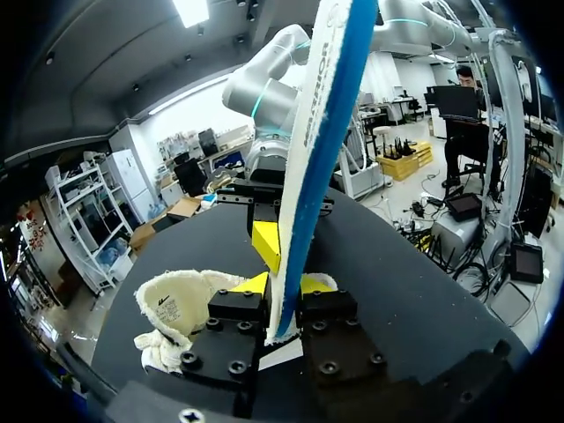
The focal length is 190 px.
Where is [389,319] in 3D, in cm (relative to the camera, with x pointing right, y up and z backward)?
(11.2, -12.0, -14.7)

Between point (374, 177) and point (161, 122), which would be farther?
point (161, 122)

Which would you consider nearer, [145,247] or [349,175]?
[145,247]

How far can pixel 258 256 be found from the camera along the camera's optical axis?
0.320 m

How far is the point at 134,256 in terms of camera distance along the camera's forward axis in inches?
90.34

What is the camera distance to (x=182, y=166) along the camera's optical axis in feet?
10.360

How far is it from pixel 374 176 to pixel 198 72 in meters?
4.285

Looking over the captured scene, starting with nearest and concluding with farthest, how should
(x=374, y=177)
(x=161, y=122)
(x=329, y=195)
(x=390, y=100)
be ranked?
(x=329, y=195), (x=374, y=177), (x=161, y=122), (x=390, y=100)

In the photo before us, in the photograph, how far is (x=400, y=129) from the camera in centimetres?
392.5

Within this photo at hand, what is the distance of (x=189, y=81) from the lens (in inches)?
125.33

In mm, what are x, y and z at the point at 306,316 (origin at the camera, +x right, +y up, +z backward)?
(10, -48, -71)

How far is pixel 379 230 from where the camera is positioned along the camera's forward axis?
27.4 cm

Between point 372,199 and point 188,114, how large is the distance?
4.450m

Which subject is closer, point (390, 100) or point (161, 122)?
point (161, 122)

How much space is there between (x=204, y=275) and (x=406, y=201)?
5.941 feet

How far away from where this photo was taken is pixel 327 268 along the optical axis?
247 mm

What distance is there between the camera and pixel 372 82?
419.4cm

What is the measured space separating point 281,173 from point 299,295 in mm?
157

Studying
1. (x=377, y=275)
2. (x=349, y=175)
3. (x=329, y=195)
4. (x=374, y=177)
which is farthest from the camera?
(x=374, y=177)

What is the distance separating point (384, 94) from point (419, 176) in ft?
14.218

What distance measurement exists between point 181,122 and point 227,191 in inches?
191.17

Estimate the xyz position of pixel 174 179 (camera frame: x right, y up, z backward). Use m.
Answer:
(-2.458, 0.614, -3.632)

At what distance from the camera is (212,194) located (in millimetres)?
1443
